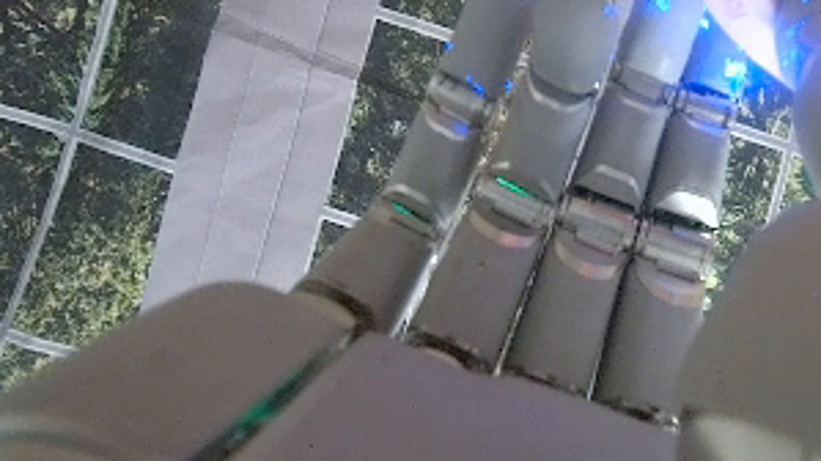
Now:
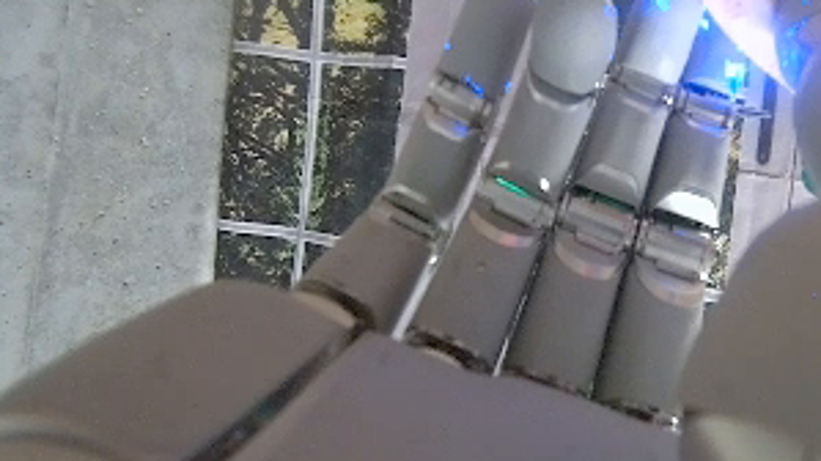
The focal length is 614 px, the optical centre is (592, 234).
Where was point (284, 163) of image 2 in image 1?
[65, 45]
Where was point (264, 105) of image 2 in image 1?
out of view
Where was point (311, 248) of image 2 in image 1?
[85, 151]
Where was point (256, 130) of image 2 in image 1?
out of view
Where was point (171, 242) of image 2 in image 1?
out of view
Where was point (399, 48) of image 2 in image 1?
out of view
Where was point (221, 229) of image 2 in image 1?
out of view
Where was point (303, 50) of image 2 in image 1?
out of view
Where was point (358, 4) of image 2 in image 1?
out of view
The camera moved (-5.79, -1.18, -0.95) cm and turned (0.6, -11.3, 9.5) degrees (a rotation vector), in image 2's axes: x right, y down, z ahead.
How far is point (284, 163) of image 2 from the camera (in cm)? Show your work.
Same point in image 1: (65, 45)
Lens distortion: small, but non-square pixels can throw off triangulation
Depth by eye ≈ 73.1 cm
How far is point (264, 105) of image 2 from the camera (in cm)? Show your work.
Same point in image 1: out of view, so can't triangulate
Depth by eye ≈ 73.1 cm
